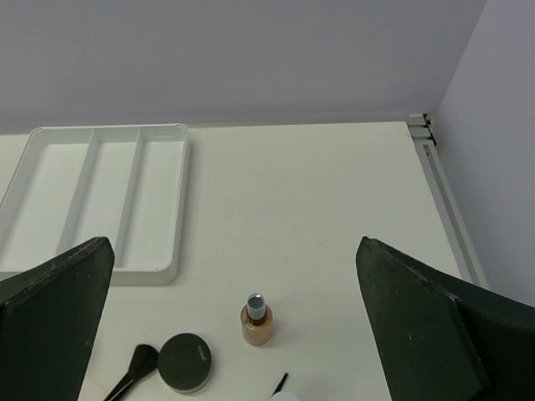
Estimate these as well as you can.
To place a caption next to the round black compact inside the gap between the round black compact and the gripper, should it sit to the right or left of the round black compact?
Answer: Right.
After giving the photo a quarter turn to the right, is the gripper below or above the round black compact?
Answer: Below.
